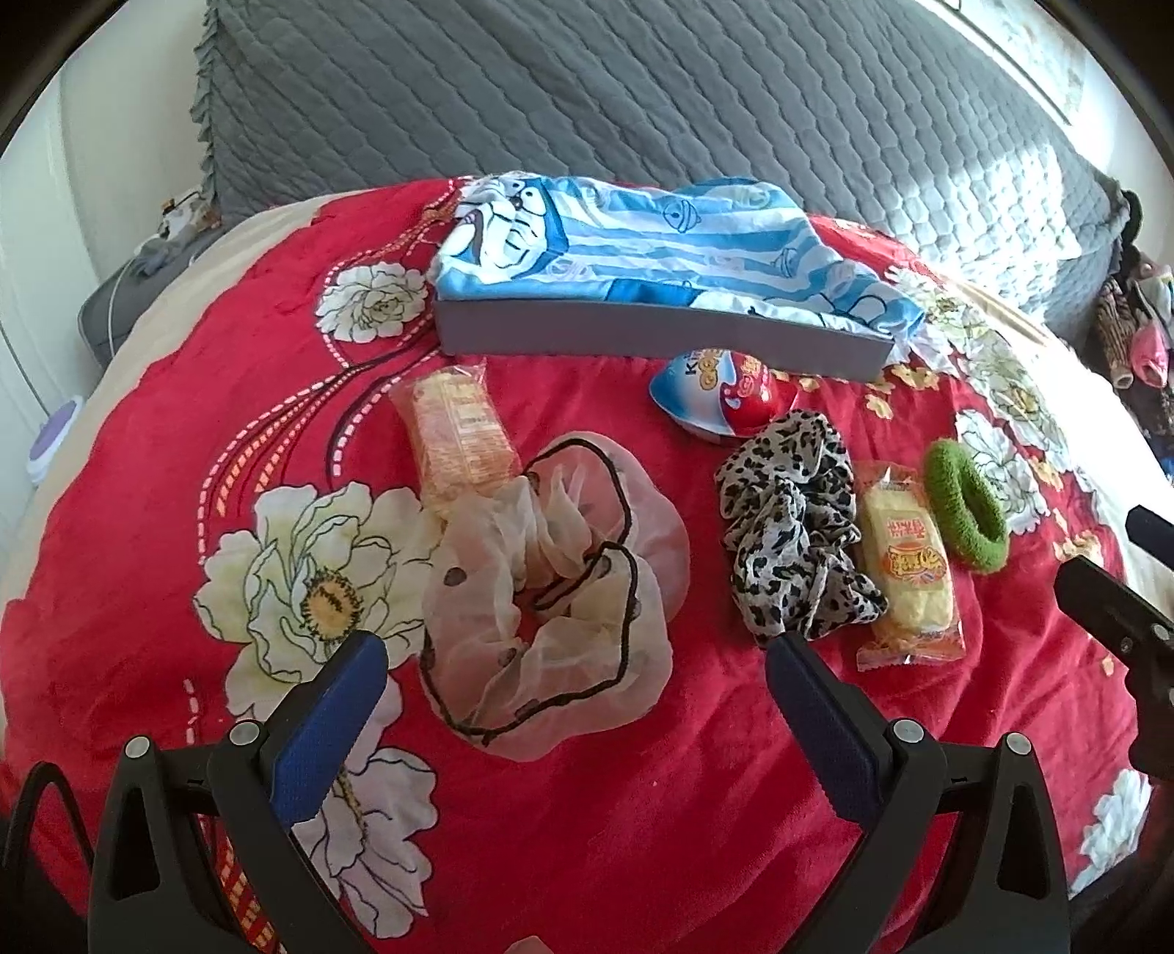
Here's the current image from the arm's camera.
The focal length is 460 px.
estimated width of the sheer cream scrunchie - 80 millimeters
